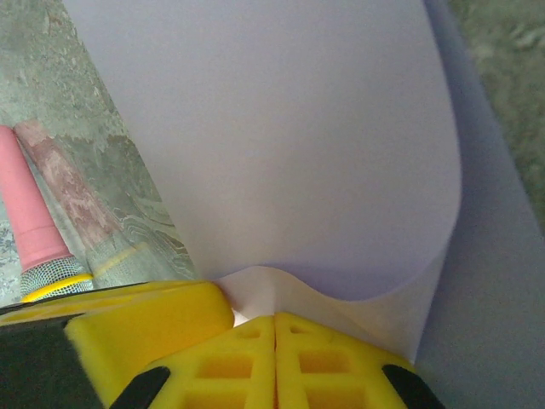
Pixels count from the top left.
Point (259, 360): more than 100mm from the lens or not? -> no
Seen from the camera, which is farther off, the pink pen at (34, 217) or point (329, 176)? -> I'd go with the pink pen at (34, 217).
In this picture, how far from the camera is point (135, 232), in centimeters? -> Its depth is about 16cm.
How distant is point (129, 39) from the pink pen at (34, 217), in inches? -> Somewhere around 10in.
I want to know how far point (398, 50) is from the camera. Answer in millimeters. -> Depth: 45mm.
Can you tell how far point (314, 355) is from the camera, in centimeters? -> About 7cm.
